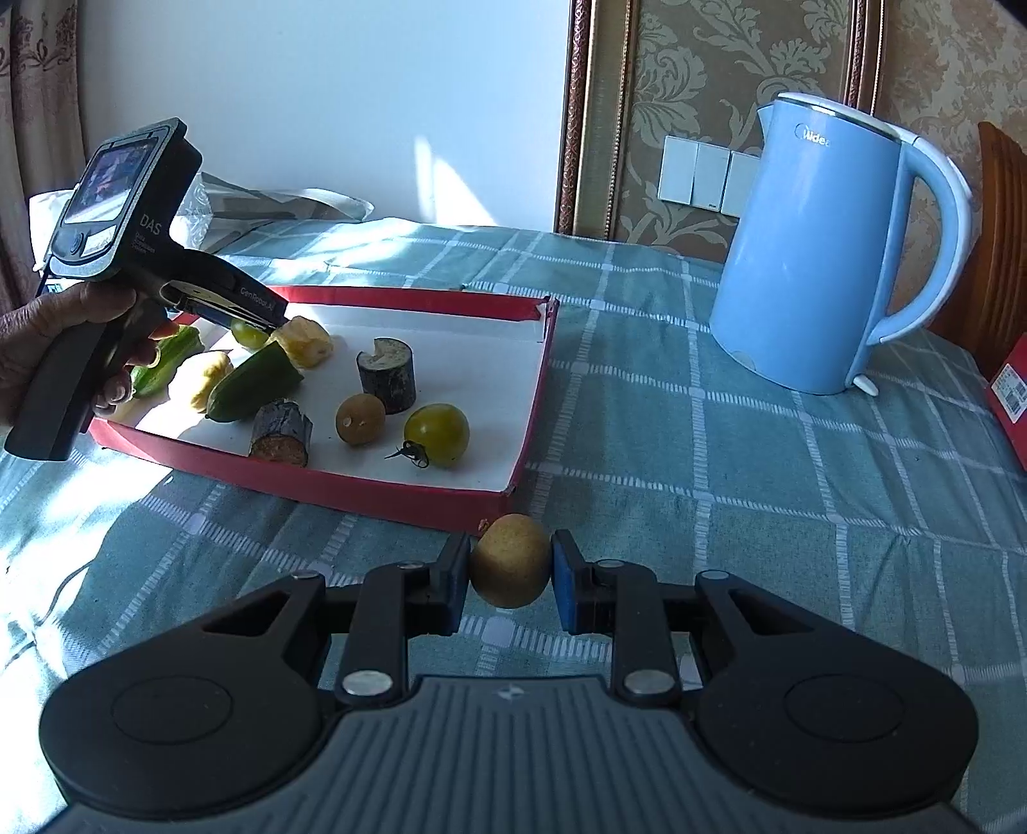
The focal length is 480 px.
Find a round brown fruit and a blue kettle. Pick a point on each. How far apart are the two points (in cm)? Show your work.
Round brown fruit: at (361, 415), depth ≈ 26.1 cm
Blue kettle: at (807, 282), depth ≈ 30.3 cm
Gap across the image ≈ 32.7 cm
Depth gap = 30.3 - 26.1 = 4.2 cm
Total distance = sqrt(gap across the image^2 + depth gap^2) = sqrt(32.7^2 + 4.2^2) = 33.0 cm
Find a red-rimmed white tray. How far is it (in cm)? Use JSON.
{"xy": [479, 348], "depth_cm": 34.8}
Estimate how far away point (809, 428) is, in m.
0.306
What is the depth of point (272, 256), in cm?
50.8
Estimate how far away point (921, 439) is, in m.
0.301
